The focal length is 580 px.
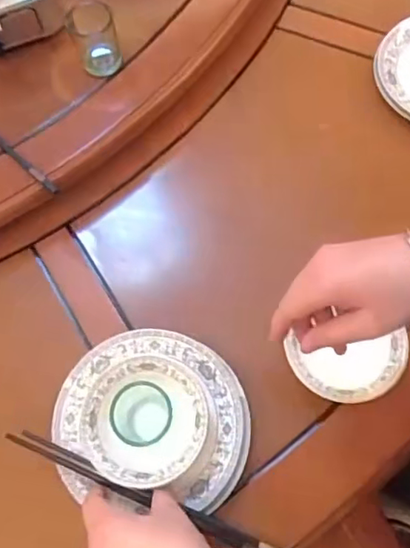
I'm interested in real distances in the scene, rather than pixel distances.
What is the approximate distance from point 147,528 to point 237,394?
158 millimetres

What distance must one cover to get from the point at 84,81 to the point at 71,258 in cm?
20.1

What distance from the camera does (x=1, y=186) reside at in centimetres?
64.6

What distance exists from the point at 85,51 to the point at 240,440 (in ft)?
1.406

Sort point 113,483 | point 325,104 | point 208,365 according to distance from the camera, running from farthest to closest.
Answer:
point 325,104, point 208,365, point 113,483

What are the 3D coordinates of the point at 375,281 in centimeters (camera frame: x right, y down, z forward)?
(11.9, 0.5, 40.8)

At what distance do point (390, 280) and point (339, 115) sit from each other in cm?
34.4

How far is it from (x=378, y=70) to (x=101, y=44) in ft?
1.056

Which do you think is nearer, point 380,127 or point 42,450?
point 42,450

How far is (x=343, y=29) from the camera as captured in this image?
2.330ft

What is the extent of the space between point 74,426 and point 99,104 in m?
0.345

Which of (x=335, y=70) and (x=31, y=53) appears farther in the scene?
(x=335, y=70)

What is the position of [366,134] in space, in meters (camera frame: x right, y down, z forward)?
(0.191, -0.164, 0.677)

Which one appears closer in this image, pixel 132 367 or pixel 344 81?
pixel 132 367

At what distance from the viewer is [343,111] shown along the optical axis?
0.686 metres

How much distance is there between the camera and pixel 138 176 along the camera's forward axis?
0.660 metres

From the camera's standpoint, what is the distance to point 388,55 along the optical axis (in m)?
0.670

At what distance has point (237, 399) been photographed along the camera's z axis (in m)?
0.546

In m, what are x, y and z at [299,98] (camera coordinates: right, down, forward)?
(0.115, -0.214, 0.698)

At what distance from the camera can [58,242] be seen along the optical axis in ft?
2.094

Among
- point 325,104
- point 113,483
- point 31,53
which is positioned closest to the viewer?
point 113,483

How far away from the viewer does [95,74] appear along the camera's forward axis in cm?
62.4

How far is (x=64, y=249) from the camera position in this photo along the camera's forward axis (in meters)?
0.642
